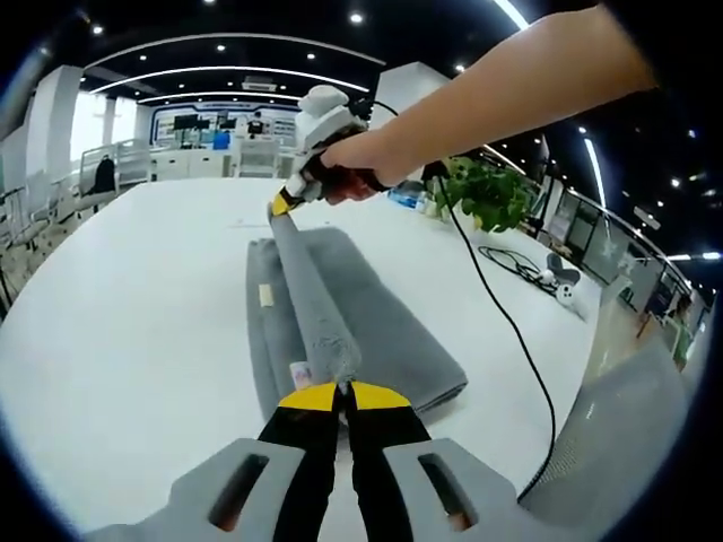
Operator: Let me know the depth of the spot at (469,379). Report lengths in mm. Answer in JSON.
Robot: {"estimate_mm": 226}
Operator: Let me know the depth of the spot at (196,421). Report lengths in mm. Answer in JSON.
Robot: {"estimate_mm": 127}
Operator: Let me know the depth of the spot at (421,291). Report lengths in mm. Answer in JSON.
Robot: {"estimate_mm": 374}
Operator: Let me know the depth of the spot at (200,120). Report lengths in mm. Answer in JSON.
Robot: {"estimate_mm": 3853}
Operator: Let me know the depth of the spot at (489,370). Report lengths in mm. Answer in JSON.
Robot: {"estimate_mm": 241}
